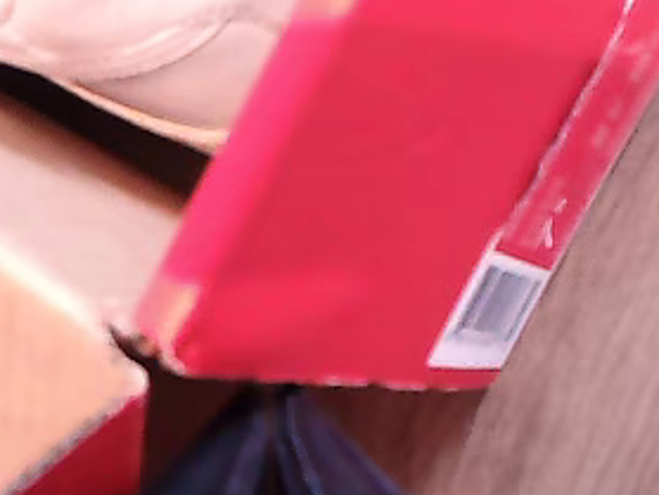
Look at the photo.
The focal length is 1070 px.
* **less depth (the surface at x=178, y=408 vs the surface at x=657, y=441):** The surface at x=178, y=408.
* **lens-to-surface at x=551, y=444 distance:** 196 mm.
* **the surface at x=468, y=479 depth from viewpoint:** 202 mm.
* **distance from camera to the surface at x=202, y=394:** 117 mm.
